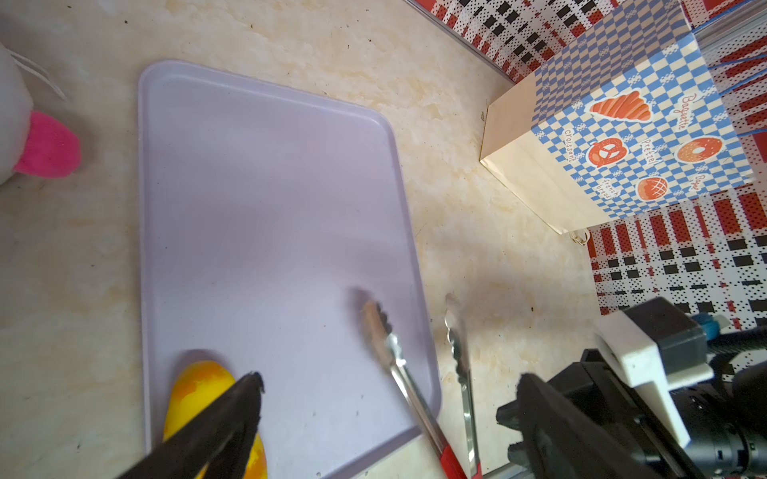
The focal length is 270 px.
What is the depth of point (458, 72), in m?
0.534
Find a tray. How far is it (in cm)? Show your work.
Pixel: (275, 218)
Edges: (141, 271), (418, 267)
Span in the image = √((418 − 141)² + (271 − 267)²) = 277 px
Physical span ≈ 27.4 cm
Distance from the camera = focal length × physical span / span in the image = 270 × 27.4 / 277 = 26.7 cm
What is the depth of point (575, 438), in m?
0.068
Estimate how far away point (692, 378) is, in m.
0.161
